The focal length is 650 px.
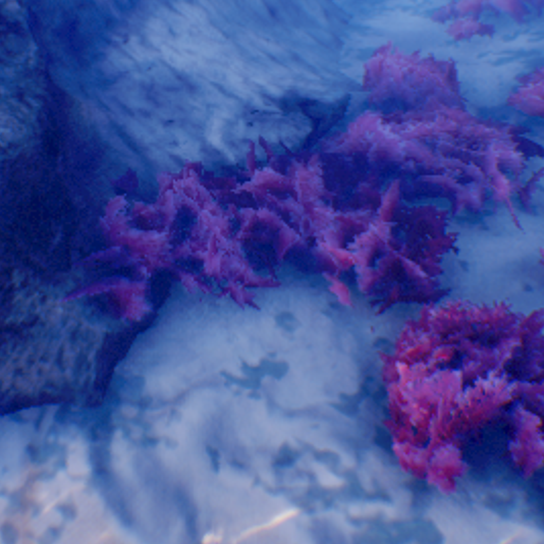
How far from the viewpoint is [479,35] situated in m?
8.15

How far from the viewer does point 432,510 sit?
4002 millimetres

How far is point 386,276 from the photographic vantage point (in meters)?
4.93

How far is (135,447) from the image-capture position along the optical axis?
4465 mm

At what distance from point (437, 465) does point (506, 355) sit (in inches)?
28.0

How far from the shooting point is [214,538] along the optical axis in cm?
408

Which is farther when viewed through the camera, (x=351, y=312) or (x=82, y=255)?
(x=351, y=312)

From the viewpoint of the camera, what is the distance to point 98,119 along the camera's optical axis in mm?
5636

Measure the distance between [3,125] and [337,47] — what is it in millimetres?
5283

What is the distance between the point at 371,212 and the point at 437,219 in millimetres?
507

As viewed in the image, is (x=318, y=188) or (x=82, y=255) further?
(x=318, y=188)

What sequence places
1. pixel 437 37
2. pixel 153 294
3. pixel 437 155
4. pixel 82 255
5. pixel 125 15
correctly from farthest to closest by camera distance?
pixel 437 37
pixel 125 15
pixel 437 155
pixel 153 294
pixel 82 255

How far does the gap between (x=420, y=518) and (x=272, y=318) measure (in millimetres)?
1600

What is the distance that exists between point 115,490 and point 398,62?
4.76 m

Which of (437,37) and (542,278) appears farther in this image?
(437,37)

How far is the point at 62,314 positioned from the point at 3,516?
1.28 metres

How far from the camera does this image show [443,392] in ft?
12.6

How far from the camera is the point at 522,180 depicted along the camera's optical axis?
6029 millimetres

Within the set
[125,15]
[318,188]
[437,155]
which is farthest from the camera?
[125,15]

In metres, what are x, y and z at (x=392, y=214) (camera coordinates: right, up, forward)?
(0.96, 0.51, 5.47)

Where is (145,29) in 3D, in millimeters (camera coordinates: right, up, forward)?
(-1380, 2655, 6677)

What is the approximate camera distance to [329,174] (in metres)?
5.77

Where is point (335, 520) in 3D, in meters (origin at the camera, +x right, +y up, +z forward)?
(0.32, -1.33, 4.04)
